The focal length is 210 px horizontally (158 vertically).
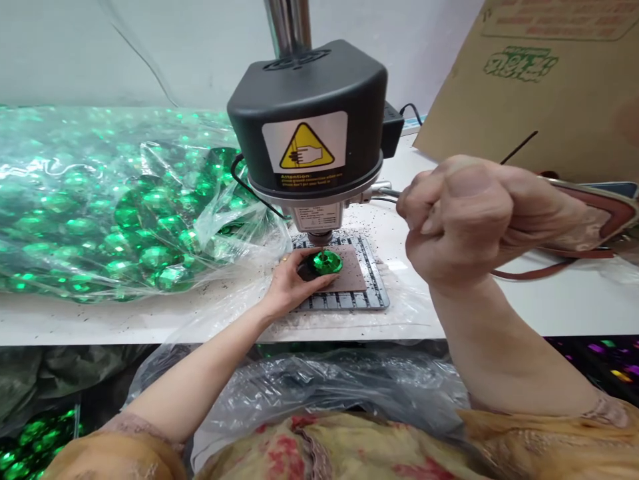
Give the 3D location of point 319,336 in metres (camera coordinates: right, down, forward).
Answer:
(-0.002, 0.197, 0.327)

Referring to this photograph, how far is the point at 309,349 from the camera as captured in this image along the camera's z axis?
0.708m

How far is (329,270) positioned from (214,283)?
0.792 feet

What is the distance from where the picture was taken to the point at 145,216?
1.078 feet

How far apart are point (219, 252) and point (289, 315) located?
0.183 m

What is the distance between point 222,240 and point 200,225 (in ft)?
0.172

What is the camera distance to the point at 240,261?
333 millimetres

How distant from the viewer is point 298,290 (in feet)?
0.989

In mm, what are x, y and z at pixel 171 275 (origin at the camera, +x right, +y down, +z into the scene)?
(-222, 71, 276)

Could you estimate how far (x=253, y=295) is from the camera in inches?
14.57

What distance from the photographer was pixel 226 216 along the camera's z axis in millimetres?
294

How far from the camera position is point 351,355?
0.410 meters

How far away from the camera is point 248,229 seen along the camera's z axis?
42.1cm

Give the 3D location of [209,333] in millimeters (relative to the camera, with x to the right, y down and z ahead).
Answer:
(-193, 218, 334)

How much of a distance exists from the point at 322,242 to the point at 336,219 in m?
0.068

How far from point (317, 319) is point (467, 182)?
325 millimetres

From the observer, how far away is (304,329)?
0.334m
